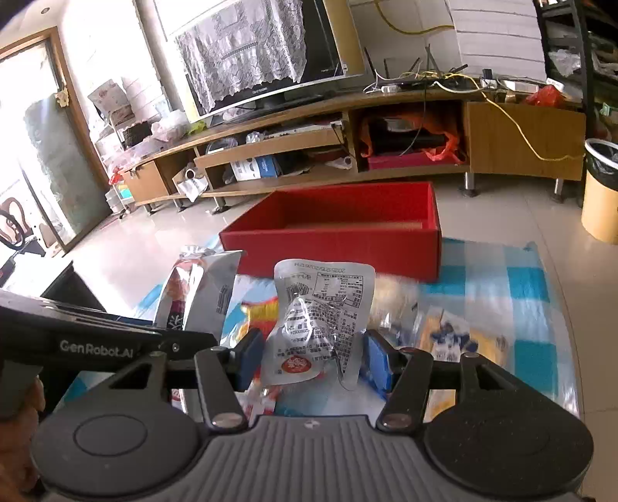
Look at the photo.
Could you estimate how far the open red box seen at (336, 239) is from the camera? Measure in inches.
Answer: 13
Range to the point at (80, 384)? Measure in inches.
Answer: 12
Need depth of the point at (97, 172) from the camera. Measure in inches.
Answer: 83
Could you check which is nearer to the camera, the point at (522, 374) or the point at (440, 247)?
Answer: point at (522, 374)
